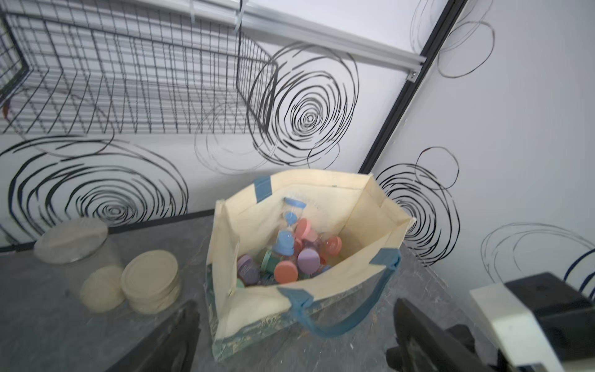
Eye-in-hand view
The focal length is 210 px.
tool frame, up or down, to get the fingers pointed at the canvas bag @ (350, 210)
Move the gripper down.
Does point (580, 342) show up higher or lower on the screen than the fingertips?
Point (580, 342) is lower in the image.
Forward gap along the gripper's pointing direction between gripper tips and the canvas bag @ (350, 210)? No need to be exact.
33 centimeters forward.
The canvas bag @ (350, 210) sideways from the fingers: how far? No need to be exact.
Maybe 12 centimeters to the right.
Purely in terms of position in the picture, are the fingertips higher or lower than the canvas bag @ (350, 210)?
In the picture, the fingertips appear lower than the canvas bag @ (350, 210).
